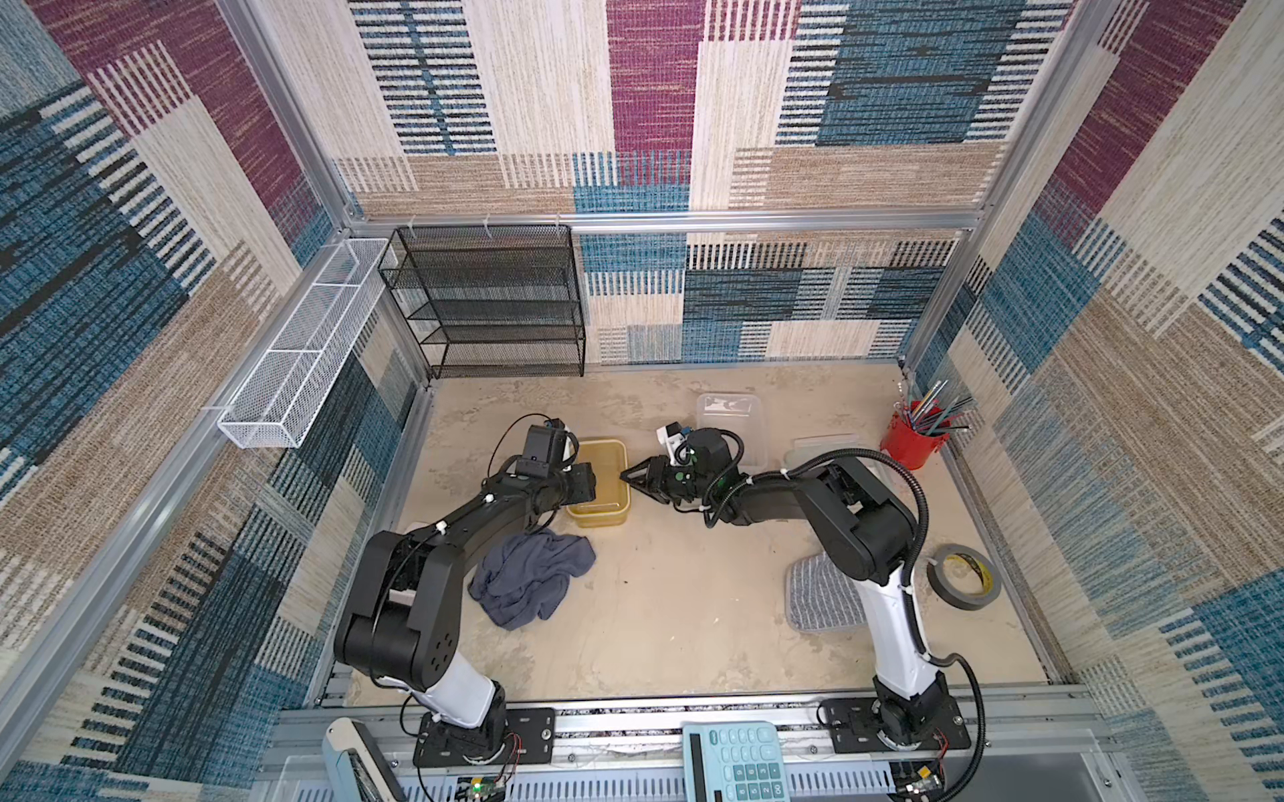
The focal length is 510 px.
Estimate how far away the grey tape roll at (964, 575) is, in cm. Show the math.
Real size: about 11.4 cm
Edge pixels: (964, 543), (964, 607)
Size in pixels = 607 - 543 = 64 px
Depth = focal length * real size / size in pixels = 510 * 11.4 / 64 = 90.8 cm
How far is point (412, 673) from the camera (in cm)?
45.1
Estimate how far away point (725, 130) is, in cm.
84.9
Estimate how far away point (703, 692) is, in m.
0.792
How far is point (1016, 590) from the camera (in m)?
0.929
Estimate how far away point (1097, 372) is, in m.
0.742
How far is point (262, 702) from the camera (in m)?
0.743
